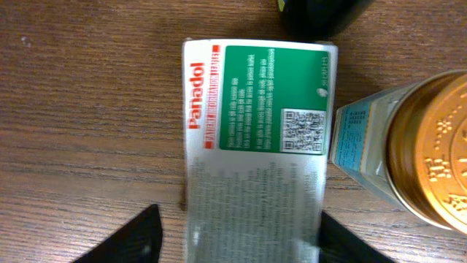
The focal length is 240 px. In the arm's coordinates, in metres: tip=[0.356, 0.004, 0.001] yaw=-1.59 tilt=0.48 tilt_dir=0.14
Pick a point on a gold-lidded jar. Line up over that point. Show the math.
Gold-lidded jar: pixel (427, 131)
Where the gripper would land: (231, 216)
Offset right in the picture ≈ 0.046 m
Offset up in the picture ≈ 0.033 m
Picture right, in the arm's axes = (cos(yaw), sin(yaw)) = (cos(-1.59), sin(-1.59)) = (-0.019, -1.000)
Picture up, in the arm's axes = (-sin(yaw), cos(yaw)) = (1.000, -0.019)
Move = offset right × picture right + offset up × picture up = 0.046 × (-0.019, -1.000) + 0.033 × (1.000, -0.019) = (0.032, -0.047) m
Target = tip + move = (0.356, 0.004) + (0.032, -0.047) = (0.388, -0.043) m
Distance to move = √(0.032² + (-0.047)²) = 0.057 m
Already lined up (within 0.02 m)? 0.057 ≥ 0.02, so no
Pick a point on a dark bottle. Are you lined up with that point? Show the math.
Dark bottle: pixel (317, 18)
Where the gripper would land: (231, 216)
Offset right in the picture ≈ 0.030 m
Offset up in the picture ≈ 0.072 m
Picture right, in the arm's axes = (cos(yaw), sin(yaw)) = (cos(-1.59), sin(-1.59)) = (-0.019, -1.000)
Picture up, in the arm's axes = (-sin(yaw), cos(yaw)) = (1.000, -0.019)
Move = offset right × picture right + offset up × picture up = 0.030 × (-0.019, -1.000) + 0.072 × (1.000, -0.019) = (0.071, -0.031) m
Target = tip + move = (0.356, 0.004) + (0.071, -0.031) = (0.427, -0.027) m
Distance to move = √(0.071² + (-0.031)²) = 0.077 m
Lined up (within 0.02 m)? 0.077 ≥ 0.02, so no
